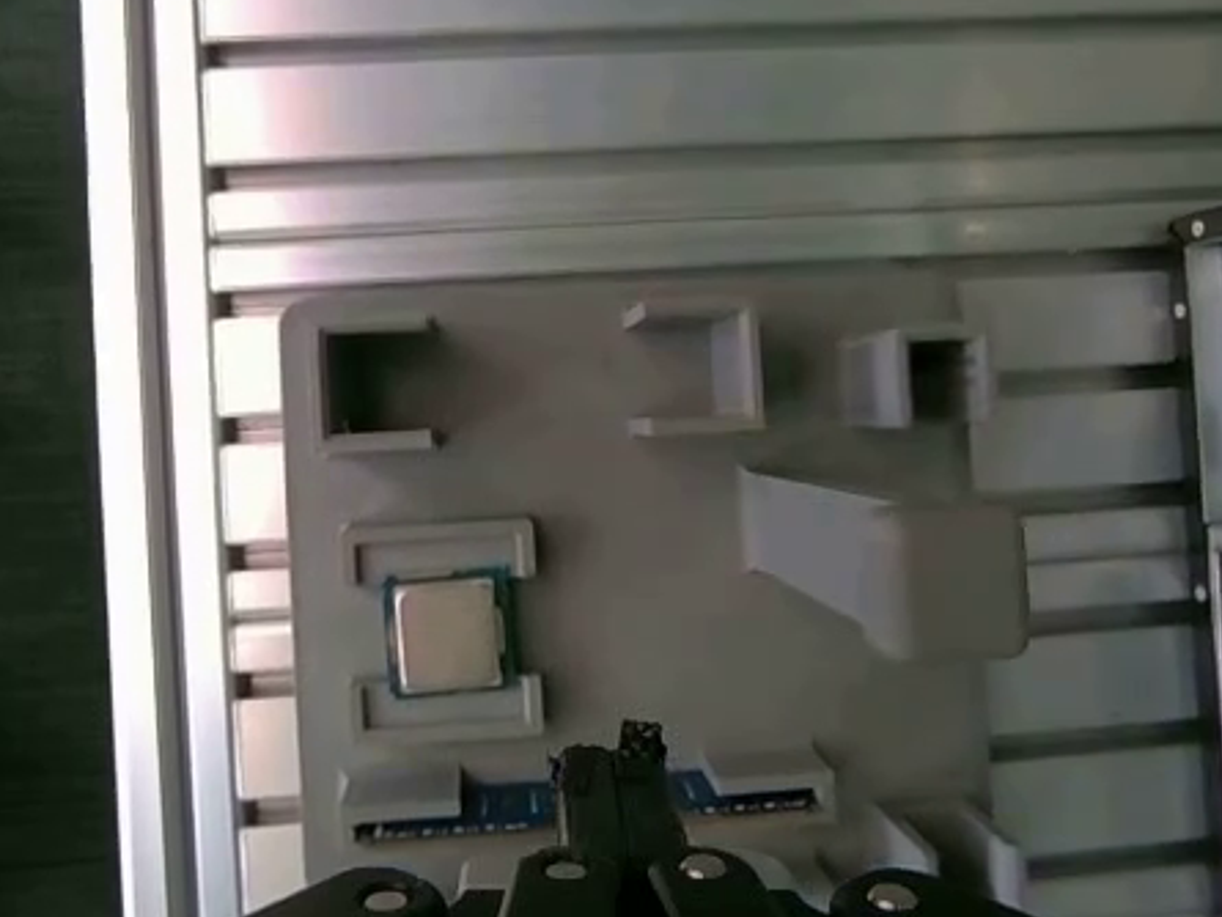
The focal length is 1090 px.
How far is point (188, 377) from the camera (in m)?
0.342
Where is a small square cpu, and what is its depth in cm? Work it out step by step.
Location: (448, 624)
Edge pixels: (388, 638), (511, 627)
Size in the image = √((511 - 388)² + (638 - 627)²) = 123 px
Physical size ≈ 3.7 cm
Depth = focal length · physical size / size in the image = 1090 · 3.7 / 123 = 32.8 cm
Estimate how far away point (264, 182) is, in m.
0.348
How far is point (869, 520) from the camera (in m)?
0.215
